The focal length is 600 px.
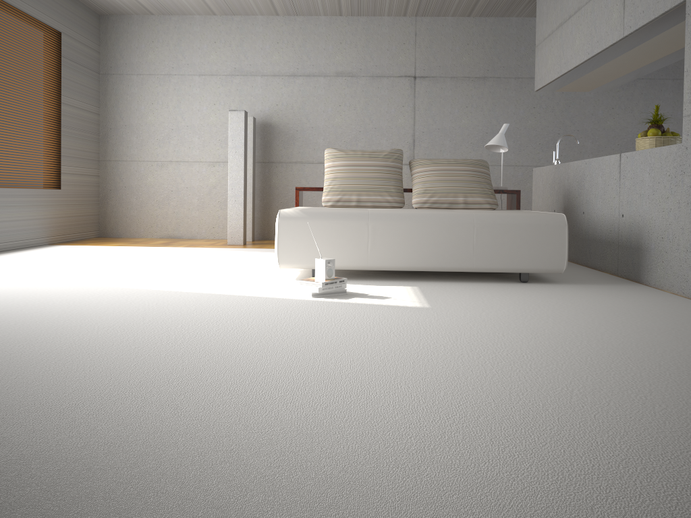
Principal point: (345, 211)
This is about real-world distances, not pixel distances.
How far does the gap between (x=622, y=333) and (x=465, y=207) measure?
280 cm

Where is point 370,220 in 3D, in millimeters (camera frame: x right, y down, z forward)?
(181, 70, 4383)

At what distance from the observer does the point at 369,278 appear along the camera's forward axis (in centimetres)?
458

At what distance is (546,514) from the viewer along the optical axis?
1177 mm

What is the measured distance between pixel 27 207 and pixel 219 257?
243cm

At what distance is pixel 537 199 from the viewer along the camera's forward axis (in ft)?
23.6

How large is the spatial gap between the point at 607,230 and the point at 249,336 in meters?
3.69

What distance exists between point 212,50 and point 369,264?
520 centimetres

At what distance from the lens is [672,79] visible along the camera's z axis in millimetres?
8220

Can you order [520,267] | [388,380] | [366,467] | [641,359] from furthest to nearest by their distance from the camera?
1. [520,267]
2. [641,359]
3. [388,380]
4. [366,467]

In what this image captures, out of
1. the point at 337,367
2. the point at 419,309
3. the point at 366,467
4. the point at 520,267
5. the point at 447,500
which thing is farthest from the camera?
the point at 520,267

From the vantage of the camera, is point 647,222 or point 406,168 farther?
point 406,168

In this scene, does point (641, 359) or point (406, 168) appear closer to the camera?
point (641, 359)

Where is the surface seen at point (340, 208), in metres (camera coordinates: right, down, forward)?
(-0.05, -0.03, 5.50)

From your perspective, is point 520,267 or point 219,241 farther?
point 219,241

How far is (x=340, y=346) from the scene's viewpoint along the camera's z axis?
2482 millimetres

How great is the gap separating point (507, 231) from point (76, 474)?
3.55m

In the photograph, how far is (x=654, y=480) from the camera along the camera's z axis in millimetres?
1327

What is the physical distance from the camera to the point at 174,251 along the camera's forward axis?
21.5ft

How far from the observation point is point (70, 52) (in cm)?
757

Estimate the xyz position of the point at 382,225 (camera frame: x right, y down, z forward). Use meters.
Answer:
(0.27, 0.11, 4.38)

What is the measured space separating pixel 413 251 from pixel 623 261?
181 centimetres

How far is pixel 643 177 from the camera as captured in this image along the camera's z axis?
451 cm
